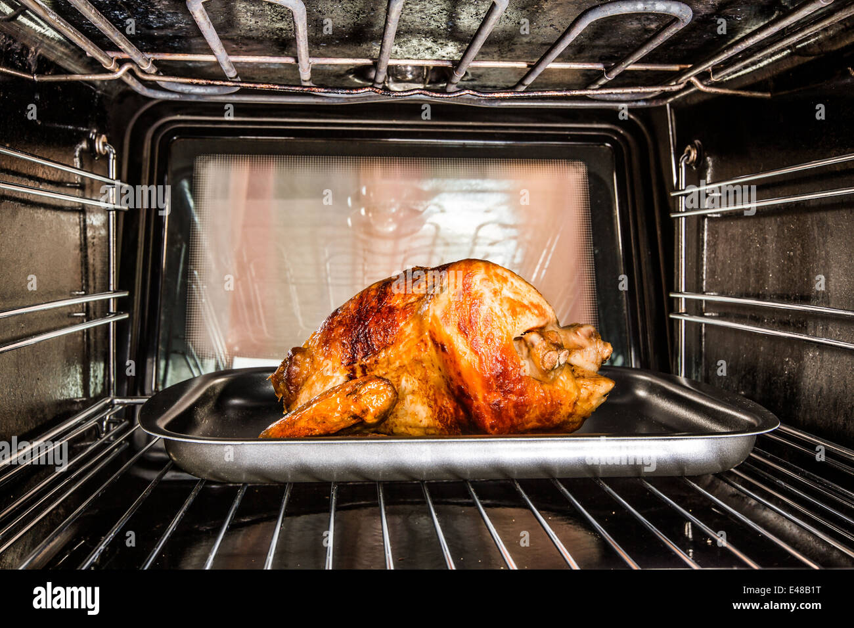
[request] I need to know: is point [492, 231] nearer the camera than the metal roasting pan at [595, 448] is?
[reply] No
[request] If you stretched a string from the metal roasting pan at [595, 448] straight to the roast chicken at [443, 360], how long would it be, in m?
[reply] 0.132 metres
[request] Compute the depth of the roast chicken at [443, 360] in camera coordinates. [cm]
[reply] 63.3 centimetres
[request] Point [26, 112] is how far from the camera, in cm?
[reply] 60.6 centimetres
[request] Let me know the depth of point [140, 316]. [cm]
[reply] 75.3 centimetres
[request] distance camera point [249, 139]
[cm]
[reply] 78.3 centimetres
